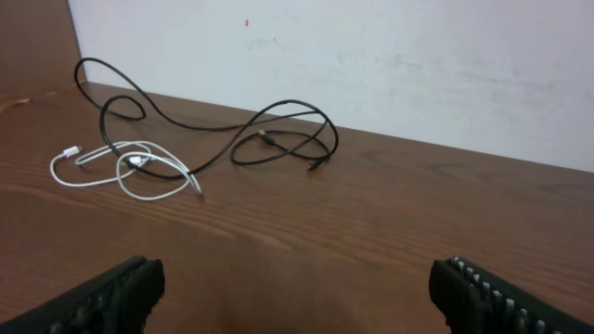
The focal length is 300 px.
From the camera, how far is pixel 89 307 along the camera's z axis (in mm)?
69

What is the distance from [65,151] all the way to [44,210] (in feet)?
0.385

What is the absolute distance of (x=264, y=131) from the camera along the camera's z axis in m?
0.546

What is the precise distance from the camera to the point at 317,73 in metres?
0.572

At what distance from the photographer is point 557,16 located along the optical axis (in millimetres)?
470

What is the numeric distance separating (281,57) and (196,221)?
365 millimetres

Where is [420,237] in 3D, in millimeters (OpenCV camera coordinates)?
(146, 85, 360)

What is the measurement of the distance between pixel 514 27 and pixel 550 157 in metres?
0.269

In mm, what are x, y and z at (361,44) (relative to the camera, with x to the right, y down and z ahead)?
(110, -217, 533)

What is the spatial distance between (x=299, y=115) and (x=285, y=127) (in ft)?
0.186

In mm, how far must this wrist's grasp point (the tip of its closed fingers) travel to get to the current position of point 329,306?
196

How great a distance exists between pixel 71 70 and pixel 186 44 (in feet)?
0.836

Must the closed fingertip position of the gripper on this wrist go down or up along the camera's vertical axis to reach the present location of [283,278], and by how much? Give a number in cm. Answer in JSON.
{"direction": "down", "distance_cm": 7.2}

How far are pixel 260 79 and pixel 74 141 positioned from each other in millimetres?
328

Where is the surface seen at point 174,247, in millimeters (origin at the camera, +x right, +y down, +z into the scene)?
(-125, 80, 299)

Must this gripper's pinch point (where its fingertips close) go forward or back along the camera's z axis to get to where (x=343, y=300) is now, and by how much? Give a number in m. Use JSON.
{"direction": "forward", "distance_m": 0.180}

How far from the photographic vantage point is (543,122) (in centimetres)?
55.1

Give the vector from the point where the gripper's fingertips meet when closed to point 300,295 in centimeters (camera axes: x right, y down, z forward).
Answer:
(0.2, 8.3, 17.7)

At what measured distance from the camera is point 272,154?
48.1 cm

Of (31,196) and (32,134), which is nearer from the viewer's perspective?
(31,196)

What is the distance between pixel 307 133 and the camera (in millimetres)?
564

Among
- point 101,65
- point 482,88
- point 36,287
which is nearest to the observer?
point 36,287

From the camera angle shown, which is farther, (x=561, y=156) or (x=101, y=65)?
(x=101, y=65)

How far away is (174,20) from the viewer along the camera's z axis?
0.569 metres

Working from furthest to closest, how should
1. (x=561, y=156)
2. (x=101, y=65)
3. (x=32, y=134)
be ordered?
(x=101, y=65) → (x=561, y=156) → (x=32, y=134)

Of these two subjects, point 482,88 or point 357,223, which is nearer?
point 357,223

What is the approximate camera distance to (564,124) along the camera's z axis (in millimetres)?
548
